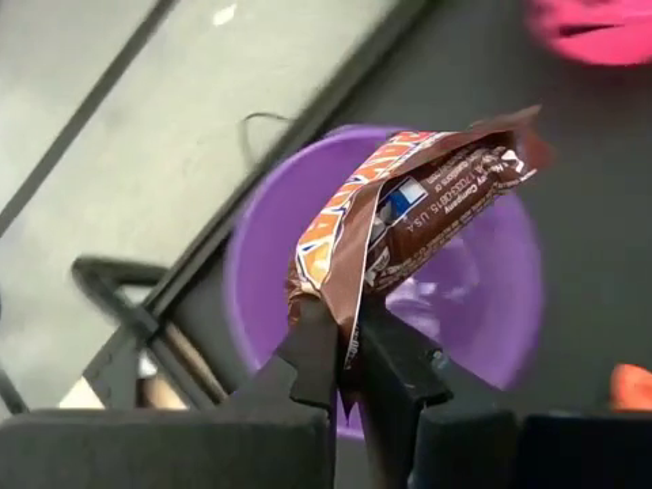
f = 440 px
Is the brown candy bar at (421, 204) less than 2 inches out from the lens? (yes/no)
no

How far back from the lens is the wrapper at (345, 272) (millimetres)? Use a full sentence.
The wrapper at (345, 272) has a depth from the camera of 97 millimetres.

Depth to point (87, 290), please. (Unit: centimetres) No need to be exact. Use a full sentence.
Point (87, 290) lies at roughly 35 centimetres from the camera.

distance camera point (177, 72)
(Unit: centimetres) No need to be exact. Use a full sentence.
The range from the camera to point (177, 72) is 142 centimetres.

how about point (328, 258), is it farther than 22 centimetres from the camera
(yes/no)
no

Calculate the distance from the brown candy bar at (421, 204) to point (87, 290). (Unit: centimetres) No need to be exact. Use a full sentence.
Measured point to point, the brown candy bar at (421, 204) and point (87, 290) are 33 centimetres apart.

